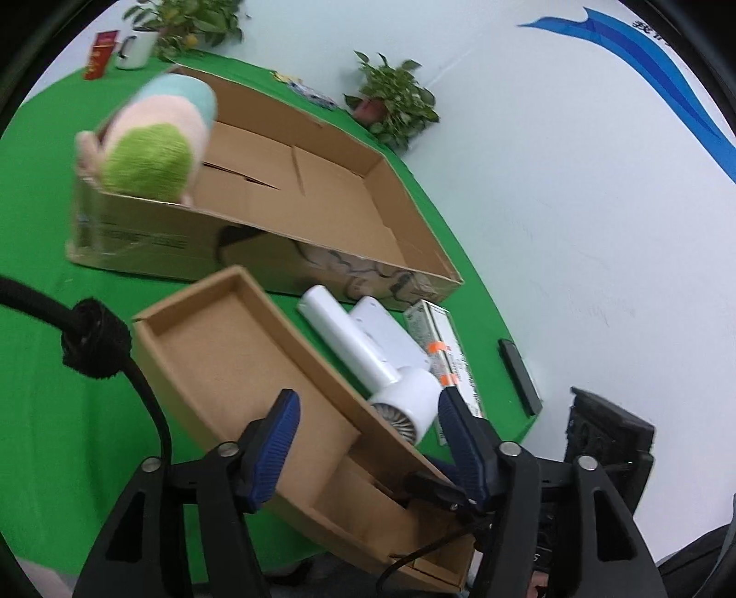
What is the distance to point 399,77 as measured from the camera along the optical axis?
0.850 m

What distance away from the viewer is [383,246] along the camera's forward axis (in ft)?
1.402

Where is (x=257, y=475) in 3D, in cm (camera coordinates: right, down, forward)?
(-3.1, 4.5, 6.8)

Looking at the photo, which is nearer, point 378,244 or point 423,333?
point 423,333

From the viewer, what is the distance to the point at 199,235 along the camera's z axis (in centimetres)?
17.2

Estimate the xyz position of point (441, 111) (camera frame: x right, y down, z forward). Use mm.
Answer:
(320, -891, 935)

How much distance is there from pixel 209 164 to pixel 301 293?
22.1cm

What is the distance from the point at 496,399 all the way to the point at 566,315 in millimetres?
354

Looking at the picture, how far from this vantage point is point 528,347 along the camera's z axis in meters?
0.660

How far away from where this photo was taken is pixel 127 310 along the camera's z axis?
0.149 metres

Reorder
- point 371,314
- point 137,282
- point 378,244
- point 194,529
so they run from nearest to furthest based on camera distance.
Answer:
point 194,529
point 137,282
point 371,314
point 378,244

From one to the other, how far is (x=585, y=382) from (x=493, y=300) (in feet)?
1.156

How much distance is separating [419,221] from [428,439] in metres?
0.320

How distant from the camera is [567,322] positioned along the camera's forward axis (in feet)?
1.914

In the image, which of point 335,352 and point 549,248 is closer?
point 335,352

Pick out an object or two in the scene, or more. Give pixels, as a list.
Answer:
- green table (41, 221)

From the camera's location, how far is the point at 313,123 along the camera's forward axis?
436mm

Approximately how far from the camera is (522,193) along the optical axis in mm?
691
